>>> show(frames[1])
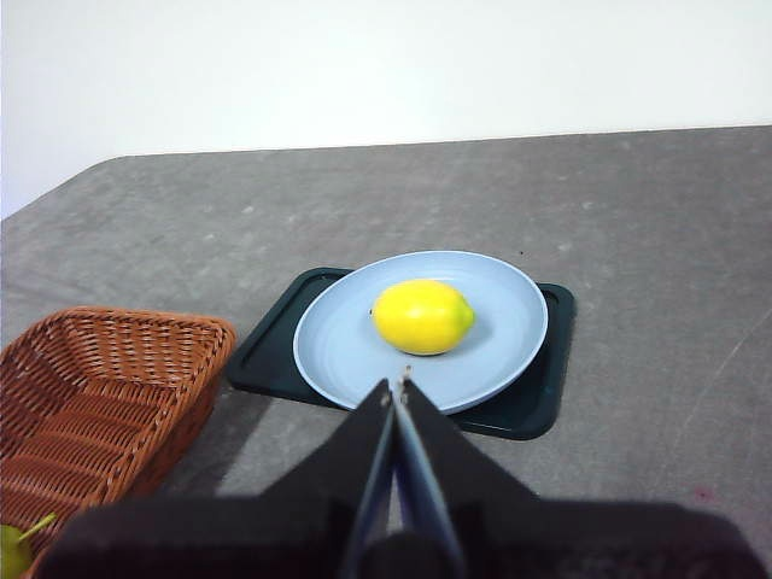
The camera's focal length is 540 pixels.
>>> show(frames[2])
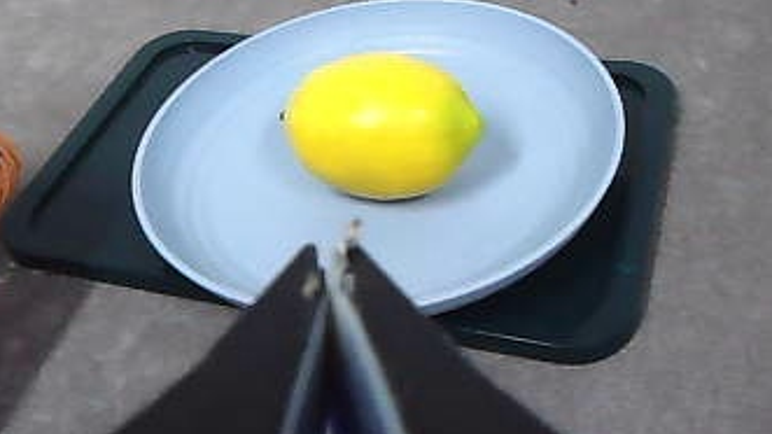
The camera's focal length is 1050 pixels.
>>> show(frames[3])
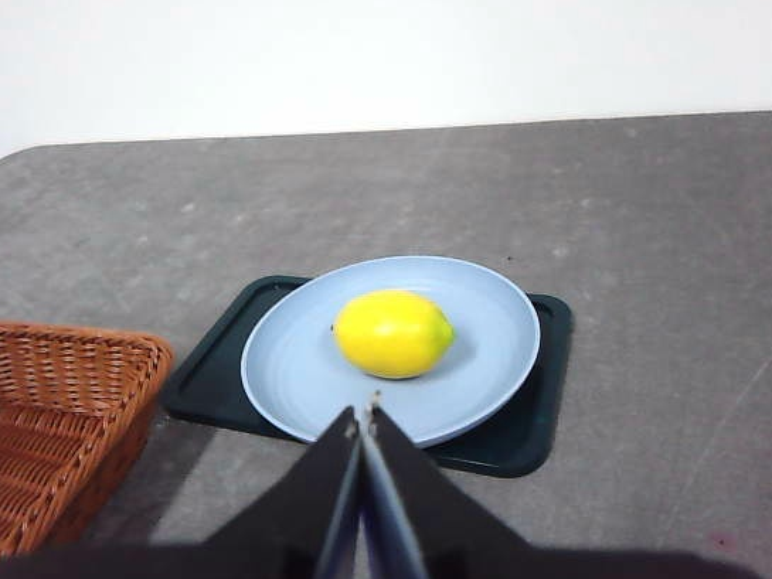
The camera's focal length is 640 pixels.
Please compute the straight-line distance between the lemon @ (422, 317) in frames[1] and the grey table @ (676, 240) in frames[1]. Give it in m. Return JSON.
{"estimate_m": 0.269}
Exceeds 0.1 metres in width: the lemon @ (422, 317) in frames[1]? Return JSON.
{"estimate": false}
